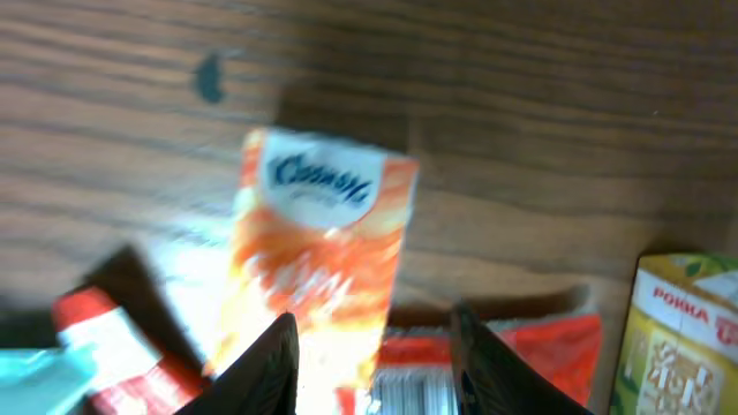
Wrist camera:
What's nearer the camera in this picture, the surface at 264,257 or the surface at 163,337?
The surface at 264,257
Find the real distance, not the image one, between the surface at 620,152 and the surface at 710,247. Use cm.
7 cm
Checking: how far is the surface at 535,326 from my camera right now? Use cm.
15 cm
Give me the range from the camera to the surface at 710,247. Use cm.
17 cm
